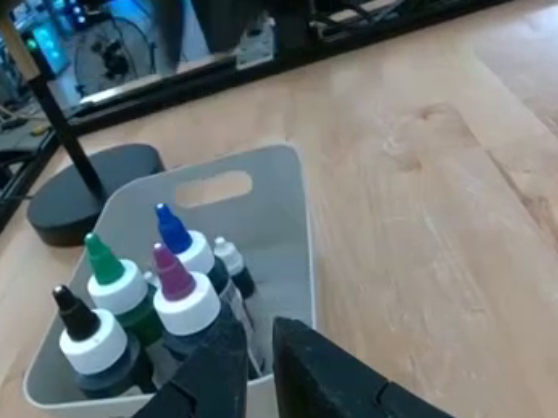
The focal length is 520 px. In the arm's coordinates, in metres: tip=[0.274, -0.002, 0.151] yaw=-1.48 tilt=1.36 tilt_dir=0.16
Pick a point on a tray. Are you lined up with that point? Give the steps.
Tray: pixel (286, 212)
Spot straight below the gripper: below the image
Error right in the image ≈ 0.009 m
Error up in the image ≈ 0.246 m
Image right, in the arm's axes = (cos(yaw), sin(yaw)) = (cos(-1.48), sin(-1.48)) = (0.091, -0.996)
Image up, in the arm's axes = (-sin(yaw), cos(yaw)) = (0.996, 0.091)
Move = error right × image right + error up × image up = 0.009 × (0.091, -0.996) + 0.246 × (0.996, 0.091) = (0.246, 0.013) m
Target = tip + move = (0.274, -0.002) + (0.246, 0.013) = (0.520, 0.011) m
Distance to move = √(0.246² + 0.013²) = 0.246 m
Lined up (within 0.02 m)? 0.246 ≥ 0.02, so no
